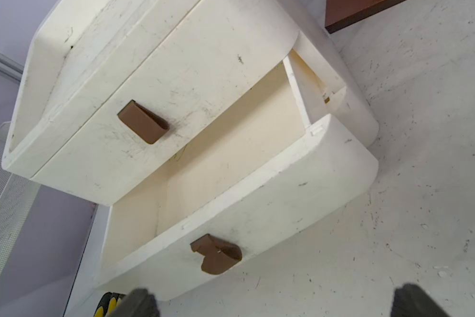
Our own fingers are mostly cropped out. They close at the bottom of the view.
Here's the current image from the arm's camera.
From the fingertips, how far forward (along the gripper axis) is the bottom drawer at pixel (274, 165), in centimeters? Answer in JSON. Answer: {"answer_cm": 12.3}
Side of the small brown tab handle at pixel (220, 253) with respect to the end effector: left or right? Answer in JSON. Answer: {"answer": "left"}
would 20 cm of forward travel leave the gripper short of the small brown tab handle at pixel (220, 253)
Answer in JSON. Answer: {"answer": false}
